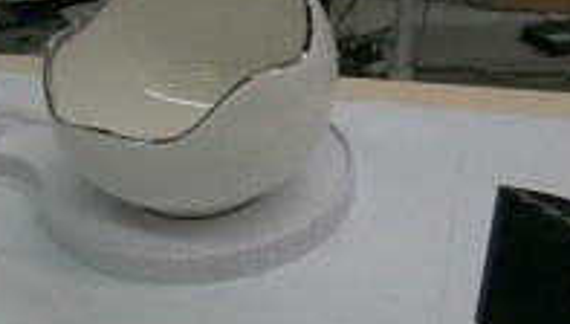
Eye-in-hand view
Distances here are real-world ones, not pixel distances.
<question>Kindly provide the distance between the point at (x=235, y=154) and the point at (x=551, y=148). Roughly is fine.</question>
<answer>around 198 millimetres</answer>
<question>Which one is closer up, the point at (x=235, y=154) or the point at (x=551, y=148)?</question>
<answer>the point at (x=235, y=154)</answer>
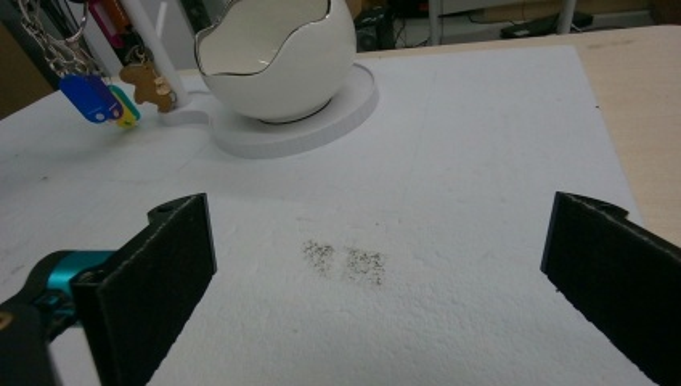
<question>Kindly provide the distance between the point at (x=526, y=50) and the point at (x=37, y=60). Roughly is fine.</question>
<answer>around 2181 millimetres</answer>
<question>Which one is closer up, the point at (x=482, y=97) or the point at (x=535, y=279)?</question>
<answer>the point at (x=535, y=279)</answer>
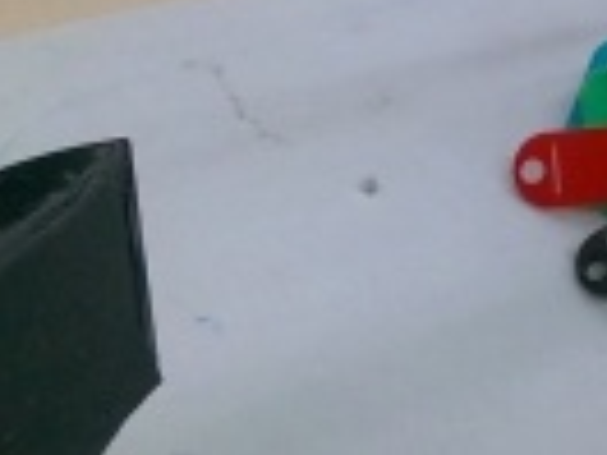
<question>Kindly provide the distance between the point at (x=144, y=369) and the point at (x=425, y=425). Roughly is fine.</question>
<answer>around 158 millimetres</answer>
<question>Which one is closer up, the point at (x=425, y=425) or the point at (x=144, y=369)?</question>
<answer>the point at (x=144, y=369)</answer>
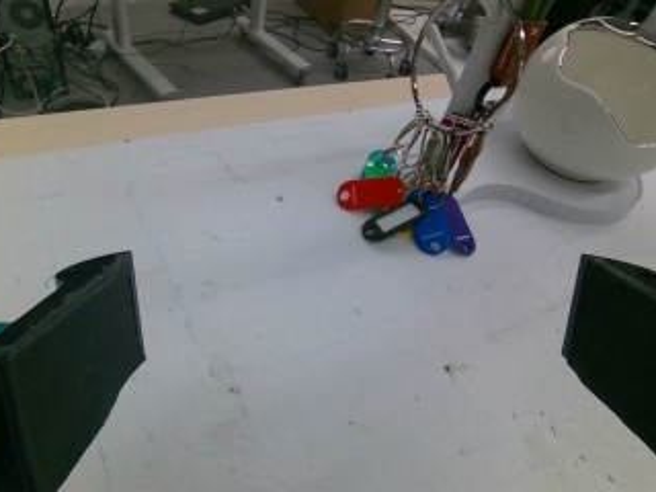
<question>Kindly provide the distance between the point at (x=599, y=83) and the point at (x=294, y=238). Roughly is fine.</question>
<answer>around 317 millimetres</answer>
<question>Which one is closer up, the point at (x=294, y=238) or the point at (x=550, y=439)?</question>
<answer>the point at (x=550, y=439)</answer>
